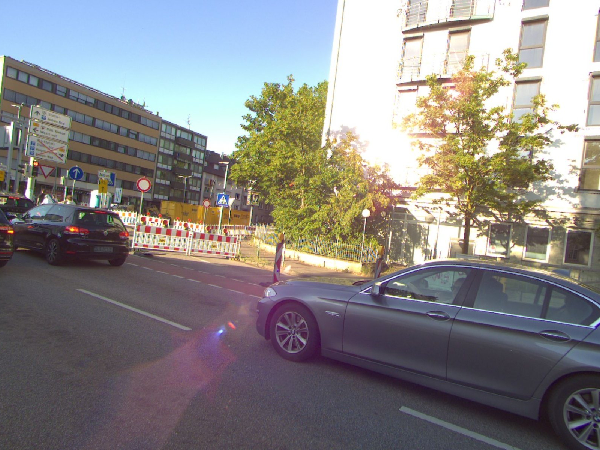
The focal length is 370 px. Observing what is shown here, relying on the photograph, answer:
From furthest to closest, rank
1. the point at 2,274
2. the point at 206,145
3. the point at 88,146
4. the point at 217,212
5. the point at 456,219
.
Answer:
the point at 206,145 > the point at 88,146 > the point at 217,212 > the point at 456,219 > the point at 2,274

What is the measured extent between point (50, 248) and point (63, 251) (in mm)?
593

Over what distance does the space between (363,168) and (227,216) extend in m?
32.9

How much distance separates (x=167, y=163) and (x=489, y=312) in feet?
246

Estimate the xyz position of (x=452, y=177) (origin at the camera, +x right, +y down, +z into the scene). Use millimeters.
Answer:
(6388, -1896, 15285)

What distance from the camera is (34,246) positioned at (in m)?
9.71

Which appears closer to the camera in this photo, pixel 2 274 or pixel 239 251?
pixel 2 274

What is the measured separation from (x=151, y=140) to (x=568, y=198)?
66.8 meters

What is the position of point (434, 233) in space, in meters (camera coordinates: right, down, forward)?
(7.03, 0.42, 19.03)

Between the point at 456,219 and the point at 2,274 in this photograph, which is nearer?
the point at 2,274

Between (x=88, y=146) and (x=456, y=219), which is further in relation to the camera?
(x=88, y=146)

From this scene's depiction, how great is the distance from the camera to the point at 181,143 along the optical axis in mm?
73516

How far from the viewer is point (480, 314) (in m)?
3.40

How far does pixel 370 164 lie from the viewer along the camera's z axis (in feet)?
60.2

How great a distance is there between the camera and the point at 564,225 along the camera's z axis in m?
16.1

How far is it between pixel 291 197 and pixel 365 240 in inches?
217

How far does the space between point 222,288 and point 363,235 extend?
9.62 m

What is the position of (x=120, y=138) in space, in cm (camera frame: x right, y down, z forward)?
(-2996, -1391, 6343)

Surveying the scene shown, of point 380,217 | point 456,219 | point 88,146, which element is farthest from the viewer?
point 88,146

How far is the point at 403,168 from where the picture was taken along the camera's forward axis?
1959 cm

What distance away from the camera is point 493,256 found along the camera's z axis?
17.6 m

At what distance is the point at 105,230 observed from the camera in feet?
31.1

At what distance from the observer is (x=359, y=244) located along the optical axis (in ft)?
56.7
